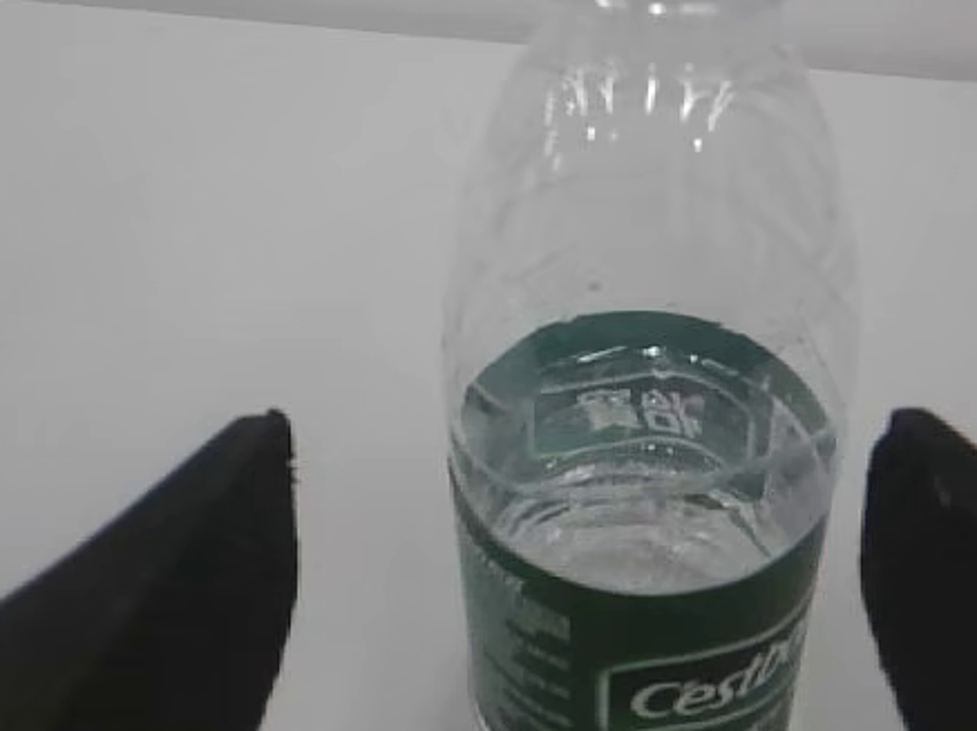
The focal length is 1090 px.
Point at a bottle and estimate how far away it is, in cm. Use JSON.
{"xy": [714, 365], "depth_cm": 14.9}
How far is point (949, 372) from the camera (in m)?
0.299
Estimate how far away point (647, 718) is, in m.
0.160
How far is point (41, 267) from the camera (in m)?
0.342
